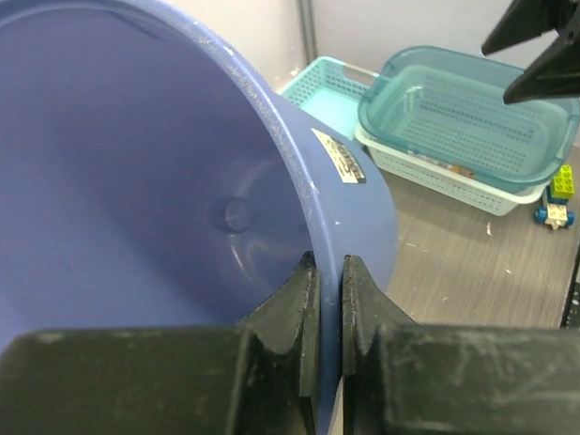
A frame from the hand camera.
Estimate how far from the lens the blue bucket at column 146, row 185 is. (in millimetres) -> 257 mm
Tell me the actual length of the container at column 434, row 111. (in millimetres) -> 377 mm
